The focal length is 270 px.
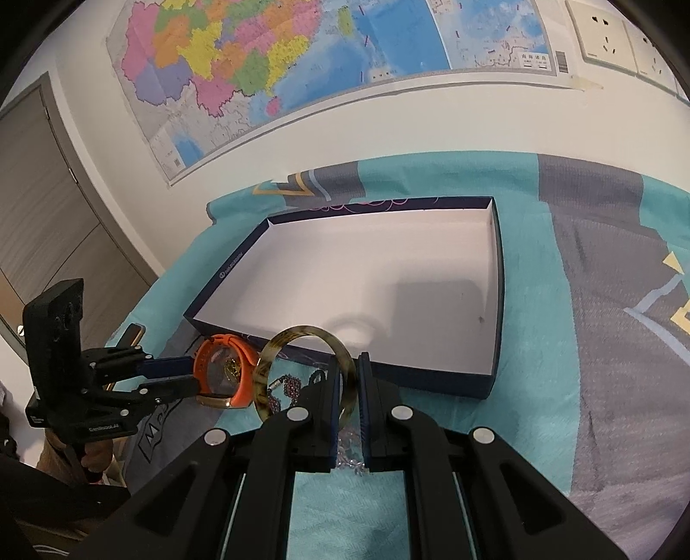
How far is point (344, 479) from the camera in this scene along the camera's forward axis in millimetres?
129

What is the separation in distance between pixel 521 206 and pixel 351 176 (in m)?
0.244

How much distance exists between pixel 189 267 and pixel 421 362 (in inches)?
17.62

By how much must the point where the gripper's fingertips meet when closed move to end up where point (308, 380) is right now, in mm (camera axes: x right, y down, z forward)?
(-28, 25, 58)

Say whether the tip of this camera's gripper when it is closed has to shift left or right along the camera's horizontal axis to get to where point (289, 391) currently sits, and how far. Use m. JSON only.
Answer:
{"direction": "left", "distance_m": 0.044}

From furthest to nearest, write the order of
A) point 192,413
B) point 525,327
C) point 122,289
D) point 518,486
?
point 122,289, point 192,413, point 525,327, point 518,486

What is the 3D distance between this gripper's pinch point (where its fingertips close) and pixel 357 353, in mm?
60

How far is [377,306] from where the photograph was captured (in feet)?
0.700

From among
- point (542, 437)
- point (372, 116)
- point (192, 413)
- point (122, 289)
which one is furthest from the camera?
point (122, 289)

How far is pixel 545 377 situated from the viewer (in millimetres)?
124

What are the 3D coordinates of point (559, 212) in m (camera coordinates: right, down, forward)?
(0.223, -0.089, 0.198)

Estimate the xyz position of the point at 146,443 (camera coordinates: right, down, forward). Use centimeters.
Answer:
(-20.7, 15.2, 18.4)

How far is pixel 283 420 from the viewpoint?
2.91 inches

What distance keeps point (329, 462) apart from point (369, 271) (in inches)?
7.71

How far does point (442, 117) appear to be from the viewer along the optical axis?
262 mm

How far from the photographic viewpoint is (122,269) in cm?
101.4

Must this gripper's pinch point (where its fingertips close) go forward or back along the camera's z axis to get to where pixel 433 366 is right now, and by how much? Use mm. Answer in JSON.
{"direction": "forward", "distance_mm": 32}

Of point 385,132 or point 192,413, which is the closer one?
point 192,413

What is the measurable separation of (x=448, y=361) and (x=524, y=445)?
7.6 cm

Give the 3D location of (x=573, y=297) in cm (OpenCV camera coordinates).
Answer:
(17.3, 0.0, 14.6)

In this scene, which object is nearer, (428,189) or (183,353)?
(183,353)

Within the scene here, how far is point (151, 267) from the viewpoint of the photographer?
3.844 ft

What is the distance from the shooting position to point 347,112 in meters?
0.309

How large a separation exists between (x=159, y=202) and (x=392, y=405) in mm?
993

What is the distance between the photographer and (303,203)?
0.449 meters

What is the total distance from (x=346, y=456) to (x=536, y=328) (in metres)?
0.152

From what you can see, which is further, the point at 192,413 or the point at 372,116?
the point at 372,116
